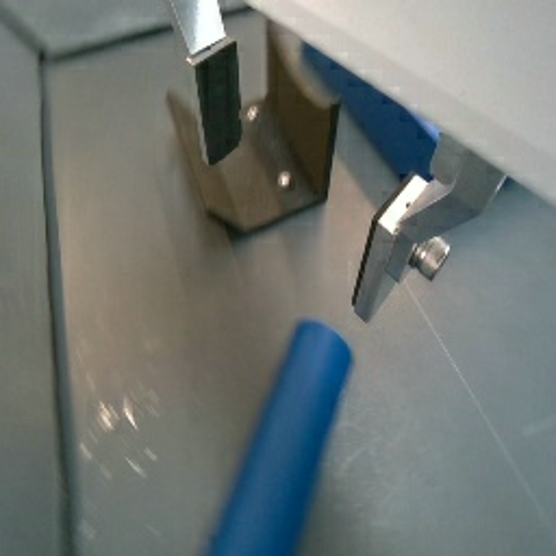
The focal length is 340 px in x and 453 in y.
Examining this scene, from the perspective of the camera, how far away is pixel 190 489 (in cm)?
19.9

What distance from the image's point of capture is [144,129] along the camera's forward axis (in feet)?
1.115

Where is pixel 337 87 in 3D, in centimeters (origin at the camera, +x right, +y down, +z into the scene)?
(6.9, -14.9, 35.4)

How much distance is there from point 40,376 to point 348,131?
29.9 cm

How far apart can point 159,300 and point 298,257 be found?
0.110m

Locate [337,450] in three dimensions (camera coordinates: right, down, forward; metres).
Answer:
(0.041, 0.080, 0.208)

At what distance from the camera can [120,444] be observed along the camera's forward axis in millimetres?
210

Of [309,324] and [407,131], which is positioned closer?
[309,324]

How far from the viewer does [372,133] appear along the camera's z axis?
32.4cm

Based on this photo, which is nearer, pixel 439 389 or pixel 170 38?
pixel 439 389

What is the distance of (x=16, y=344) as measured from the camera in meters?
0.213

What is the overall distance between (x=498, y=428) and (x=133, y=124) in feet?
1.200

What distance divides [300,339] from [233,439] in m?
0.065

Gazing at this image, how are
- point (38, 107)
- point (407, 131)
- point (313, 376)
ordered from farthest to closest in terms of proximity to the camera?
1. point (38, 107)
2. point (407, 131)
3. point (313, 376)

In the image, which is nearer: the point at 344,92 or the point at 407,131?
the point at 407,131

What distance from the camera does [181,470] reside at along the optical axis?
0.667 ft

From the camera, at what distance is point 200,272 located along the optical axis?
0.869 feet

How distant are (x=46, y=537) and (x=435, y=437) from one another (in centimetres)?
22.5

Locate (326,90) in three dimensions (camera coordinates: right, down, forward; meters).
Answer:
(0.060, -0.154, 0.368)

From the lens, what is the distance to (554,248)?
273 mm

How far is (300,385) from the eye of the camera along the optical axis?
0.600ft

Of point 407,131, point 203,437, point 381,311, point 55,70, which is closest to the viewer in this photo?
point 203,437

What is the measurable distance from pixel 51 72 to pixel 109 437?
342mm
